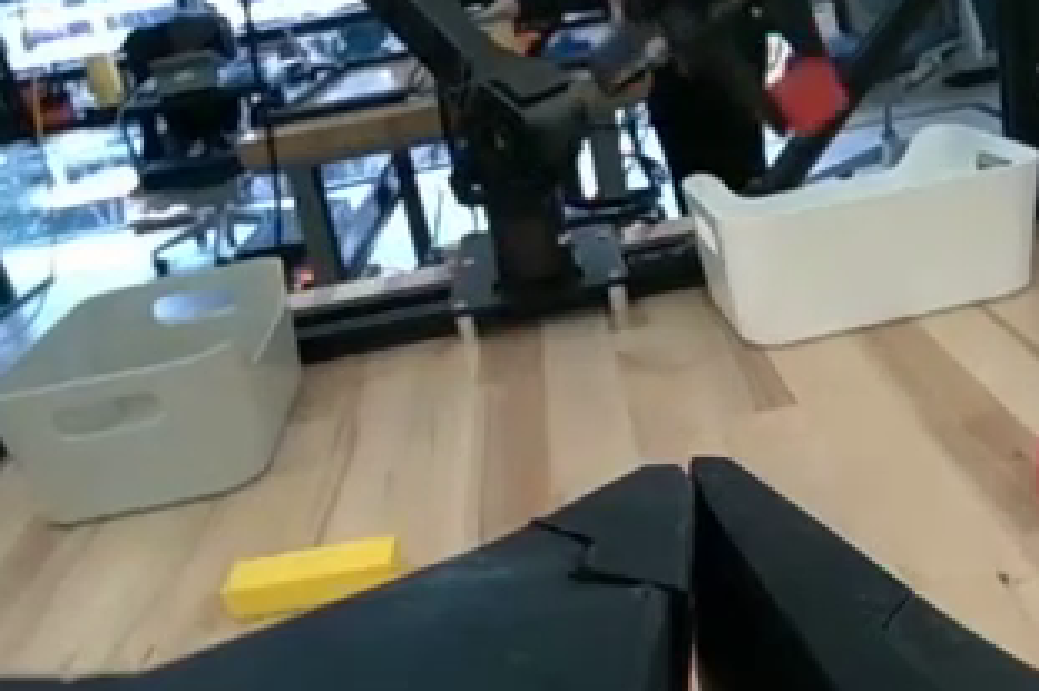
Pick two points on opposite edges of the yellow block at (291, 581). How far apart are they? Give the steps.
Real size ~ 7.7 cm
Endpoints: (221, 594), (396, 563)
Apparent size = sqrt((396 - 221)**2 + (594 - 563)**2) = 178 px
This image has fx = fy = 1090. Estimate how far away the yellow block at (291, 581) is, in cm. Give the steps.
Depth = focal length * real size / apparent size = 1090 * 7.7 / 178 = 47.2 cm
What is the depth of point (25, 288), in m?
4.124
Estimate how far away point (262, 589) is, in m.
0.462
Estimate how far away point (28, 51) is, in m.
3.879
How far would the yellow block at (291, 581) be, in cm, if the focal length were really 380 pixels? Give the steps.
Depth = focal length * real size / apparent size = 380 * 7.7 / 178 = 16.4 cm
